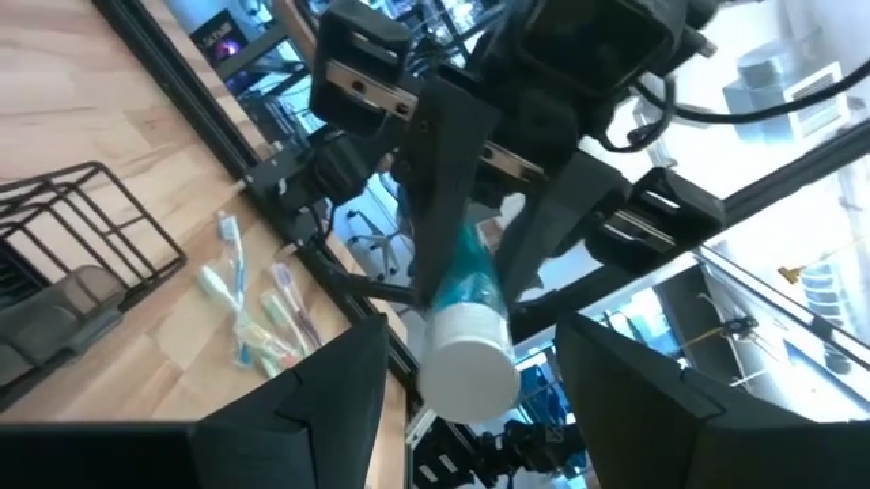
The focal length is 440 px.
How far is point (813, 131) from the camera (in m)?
2.421
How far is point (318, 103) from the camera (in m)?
0.196
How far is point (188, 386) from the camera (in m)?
0.348
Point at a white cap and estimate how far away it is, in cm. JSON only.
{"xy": [469, 378], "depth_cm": 9.7}
